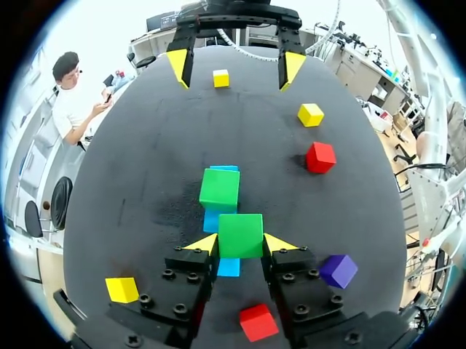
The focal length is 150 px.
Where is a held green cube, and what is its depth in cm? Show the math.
Pixel: (240, 234)
Edges: (217, 238), (264, 233)
Size in pixels = √((264 − 217)² + (238 − 233)²) = 47 px
Real size ≈ 3.2 cm
Distance from the camera = focal length × real size / size in pixels = 150 × 3.2 / 47 = 10.2 cm
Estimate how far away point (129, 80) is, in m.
1.13
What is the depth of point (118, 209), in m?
0.17
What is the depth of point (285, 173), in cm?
19.7
